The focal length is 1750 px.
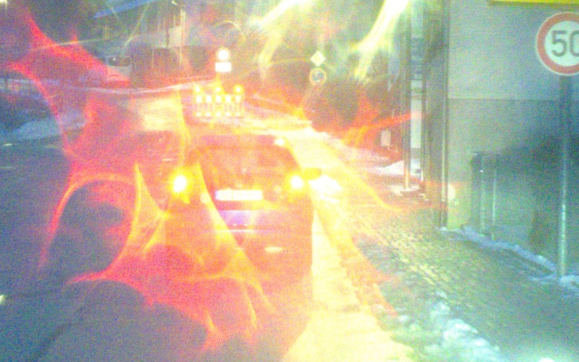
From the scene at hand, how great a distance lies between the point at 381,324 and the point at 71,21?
193ft

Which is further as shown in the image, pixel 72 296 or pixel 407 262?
pixel 407 262

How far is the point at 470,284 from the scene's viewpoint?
1651 cm

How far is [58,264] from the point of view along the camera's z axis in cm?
1982

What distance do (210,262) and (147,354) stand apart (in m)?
6.80

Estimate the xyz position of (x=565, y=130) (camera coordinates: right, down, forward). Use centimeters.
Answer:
(257, -46, 1635)

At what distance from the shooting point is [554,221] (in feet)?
60.6

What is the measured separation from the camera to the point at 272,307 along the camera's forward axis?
1551cm

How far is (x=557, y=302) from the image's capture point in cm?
1483

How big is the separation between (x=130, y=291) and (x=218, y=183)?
80.5 inches

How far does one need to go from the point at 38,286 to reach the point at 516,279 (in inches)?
192

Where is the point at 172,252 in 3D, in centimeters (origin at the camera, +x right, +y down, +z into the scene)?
(-127, 77, 1889)

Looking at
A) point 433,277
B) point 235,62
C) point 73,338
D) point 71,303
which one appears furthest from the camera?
point 235,62

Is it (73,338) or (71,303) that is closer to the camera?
(73,338)

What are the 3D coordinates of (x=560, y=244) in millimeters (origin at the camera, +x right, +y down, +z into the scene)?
(2817, 656, 18203)

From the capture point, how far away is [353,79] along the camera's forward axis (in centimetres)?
5933

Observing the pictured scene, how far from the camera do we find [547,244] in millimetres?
18764

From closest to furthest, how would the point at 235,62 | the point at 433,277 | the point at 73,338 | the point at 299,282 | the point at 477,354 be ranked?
the point at 477,354, the point at 73,338, the point at 433,277, the point at 299,282, the point at 235,62

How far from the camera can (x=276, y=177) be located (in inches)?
742

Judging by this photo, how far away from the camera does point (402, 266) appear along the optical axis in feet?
60.7

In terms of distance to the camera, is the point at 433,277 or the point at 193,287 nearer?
the point at 433,277

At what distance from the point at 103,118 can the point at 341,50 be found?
1700 inches

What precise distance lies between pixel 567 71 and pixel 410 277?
8.06 ft
